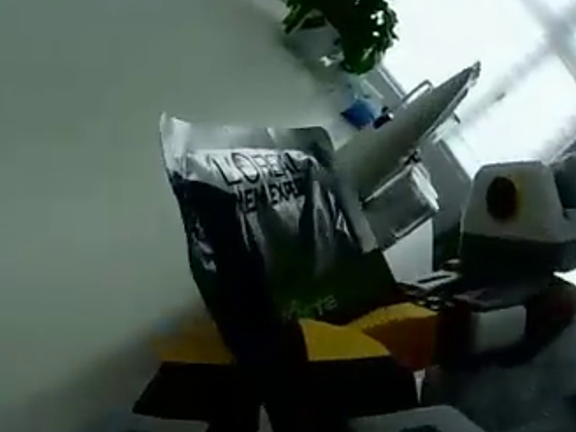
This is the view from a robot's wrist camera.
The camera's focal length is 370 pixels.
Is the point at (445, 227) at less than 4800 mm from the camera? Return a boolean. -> true
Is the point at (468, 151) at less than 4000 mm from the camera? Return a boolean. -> true
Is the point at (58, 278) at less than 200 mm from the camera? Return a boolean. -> true
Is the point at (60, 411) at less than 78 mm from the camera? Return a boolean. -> false
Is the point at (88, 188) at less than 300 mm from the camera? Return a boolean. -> true
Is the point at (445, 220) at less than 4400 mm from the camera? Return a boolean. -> true
